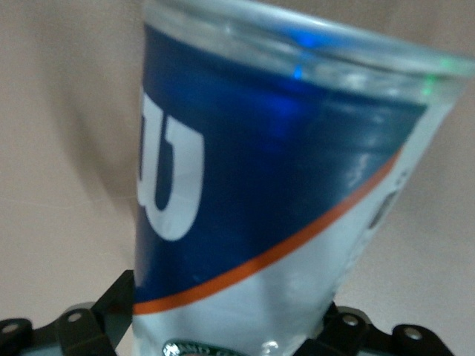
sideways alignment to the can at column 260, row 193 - 19 millimeters right
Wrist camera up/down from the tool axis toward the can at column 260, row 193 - Up
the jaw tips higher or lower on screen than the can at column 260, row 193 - Lower
